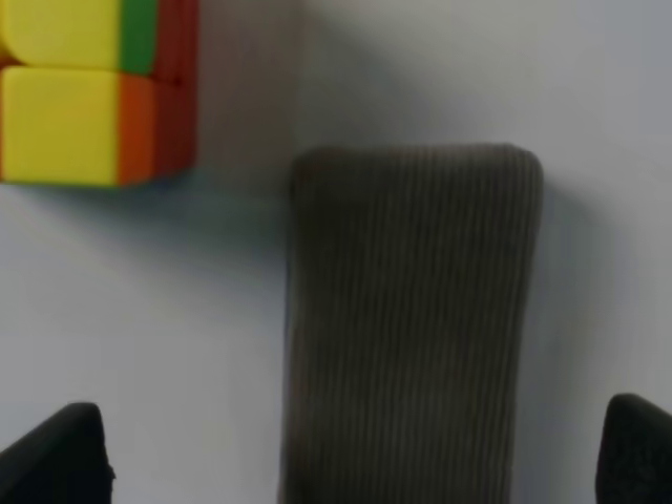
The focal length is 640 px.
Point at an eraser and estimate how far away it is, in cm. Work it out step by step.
Position in the image: (410, 316)
Opposite edges: (285, 321), (520, 328)
Apparent span = √((520 - 285)² + (328 - 321)²) = 235 px
Actual span ≈ 6.0 cm
Depth = focal length × actual span / apparent span = 640 × 6.0 / 235 = 16.3 cm
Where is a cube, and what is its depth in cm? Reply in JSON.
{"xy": [96, 88], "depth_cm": 11.0}
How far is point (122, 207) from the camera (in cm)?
17.3
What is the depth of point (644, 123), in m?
0.172
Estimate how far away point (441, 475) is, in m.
0.171
